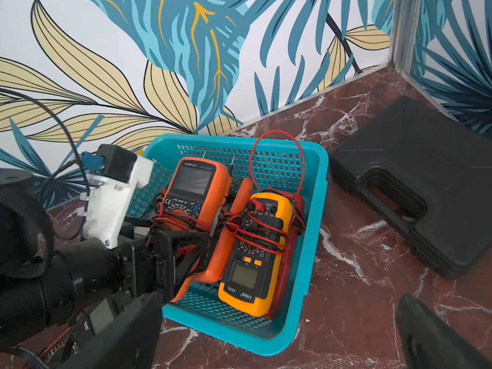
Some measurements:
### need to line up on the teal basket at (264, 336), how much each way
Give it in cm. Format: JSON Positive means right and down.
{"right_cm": -1.2, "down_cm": 18.2}

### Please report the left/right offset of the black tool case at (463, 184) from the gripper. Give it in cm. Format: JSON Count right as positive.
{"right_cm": 25.5}

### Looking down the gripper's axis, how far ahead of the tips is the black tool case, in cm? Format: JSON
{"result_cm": 22.7}

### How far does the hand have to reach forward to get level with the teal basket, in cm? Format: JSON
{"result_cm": 9.6}

